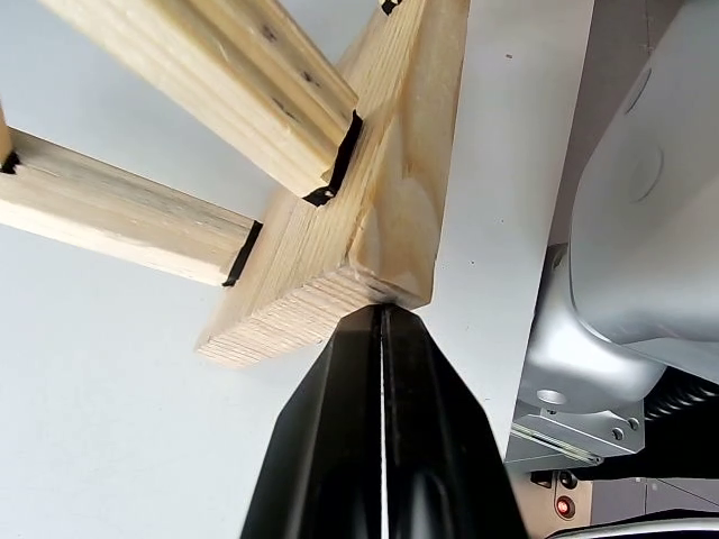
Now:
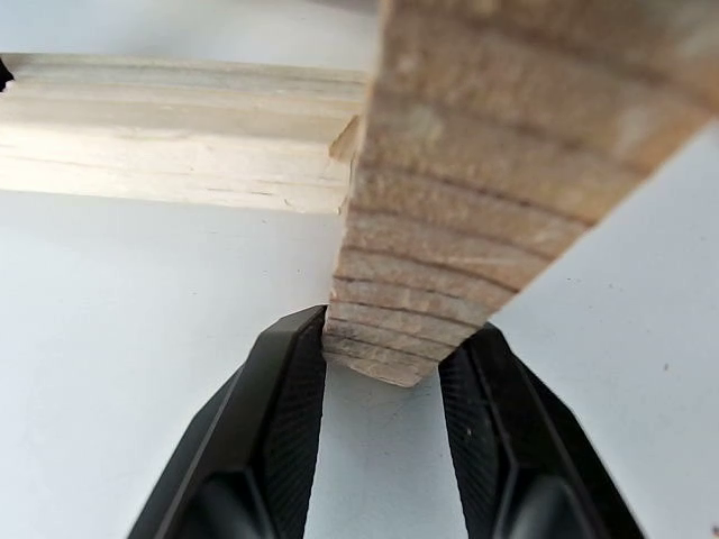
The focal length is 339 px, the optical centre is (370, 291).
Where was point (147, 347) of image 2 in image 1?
[126, 368]
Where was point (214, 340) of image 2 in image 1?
[157, 368]
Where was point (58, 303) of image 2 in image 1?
[88, 341]
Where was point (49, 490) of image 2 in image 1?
[76, 430]
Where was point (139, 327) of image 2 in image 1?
[124, 357]
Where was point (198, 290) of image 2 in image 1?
[155, 340]
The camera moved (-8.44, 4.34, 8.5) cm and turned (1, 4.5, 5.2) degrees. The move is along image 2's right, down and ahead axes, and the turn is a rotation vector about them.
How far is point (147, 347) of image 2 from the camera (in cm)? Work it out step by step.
Match in image 1: (126, 368)
Lens distortion: small
Corrected for the turn = (126, 368) rotated by (-1, -4.5, -5.2) degrees = (91, 404)
Disparity in y = 404 − 347 = 57 px
Pixels from centre = 404 − 291 = 113 px
Depth = (focal length × move down − pixels from centre × move ahead) ÷ disparity = (339 × 4.34 − 113 × 8.5) ÷ 57 = (1471.26 − 960.5) ÷ 57 = 510.76 ÷ 57 = 9.0 cm
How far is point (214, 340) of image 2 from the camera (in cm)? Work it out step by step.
Match in image 1: (157, 368)
Lens distortion: small
Corrected for the turn = (157, 368) rotated by (-1, -4.5, -5.2) degrees = (126, 400)
Disparity in x = 126 − 214 = -88 px
Pixels from centre = 126 − 370 = -244 px
Depth = (focal length × move right − pixels from centre × move ahead) ÷ disparity = (339 × (-8.44) − (-244) × 8.5) ÷ (-88) = (-2861.16 − (-2074)) ÷ (-88) = -787.16 ÷ (-88) = 8.9 cm
